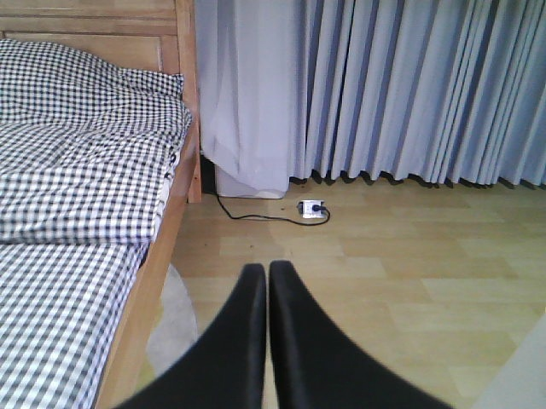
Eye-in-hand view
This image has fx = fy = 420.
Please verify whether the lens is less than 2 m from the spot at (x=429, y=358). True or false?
true
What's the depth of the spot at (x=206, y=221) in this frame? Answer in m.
It's about 1.82 m away.
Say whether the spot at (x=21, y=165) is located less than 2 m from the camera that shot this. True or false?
true
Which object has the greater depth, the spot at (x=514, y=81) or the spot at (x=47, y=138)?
The spot at (x=514, y=81) is more distant.
